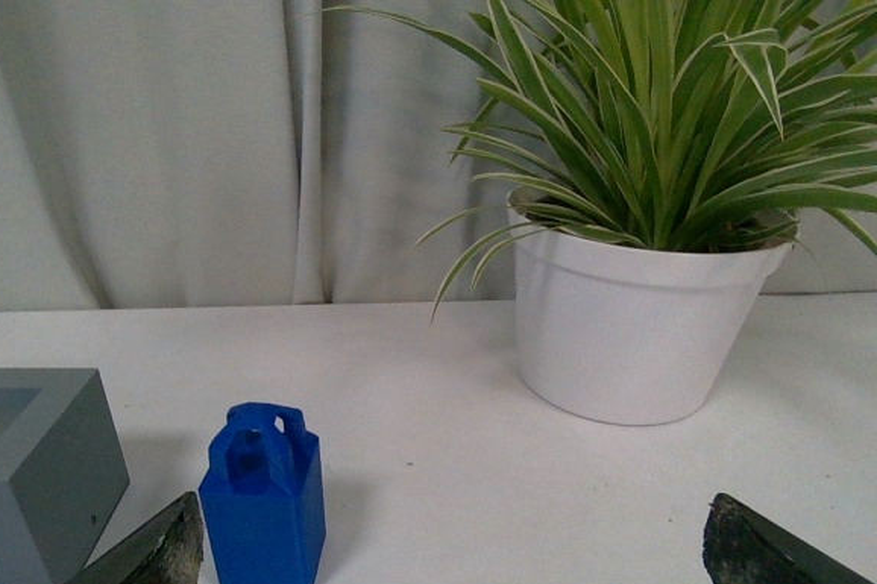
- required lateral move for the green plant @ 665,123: Right.
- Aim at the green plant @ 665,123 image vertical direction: Up.
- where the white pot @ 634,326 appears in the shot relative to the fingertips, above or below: Above.
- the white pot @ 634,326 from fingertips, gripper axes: 137 mm to the right / 89 mm down / 253 mm forward.
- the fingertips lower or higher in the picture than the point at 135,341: Lower.
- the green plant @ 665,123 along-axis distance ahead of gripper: 279 mm.
